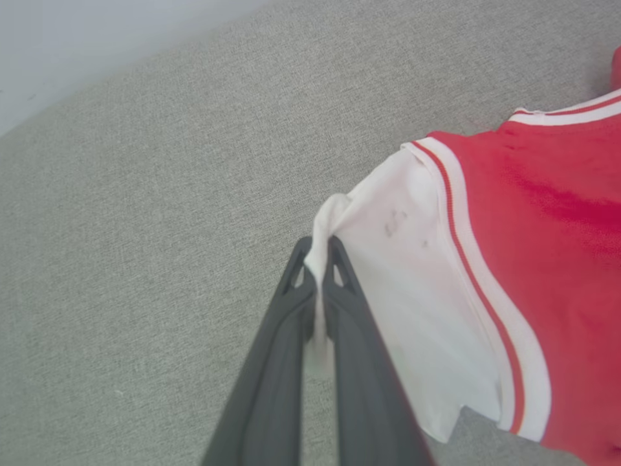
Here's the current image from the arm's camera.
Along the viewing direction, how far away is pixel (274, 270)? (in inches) about 7.8 inches
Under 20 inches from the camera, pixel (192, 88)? yes
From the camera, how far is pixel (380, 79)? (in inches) about 8.7 inches
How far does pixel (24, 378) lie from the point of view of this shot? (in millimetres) about 222 millimetres
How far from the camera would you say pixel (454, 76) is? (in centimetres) about 20.8 centimetres
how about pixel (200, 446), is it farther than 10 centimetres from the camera yes
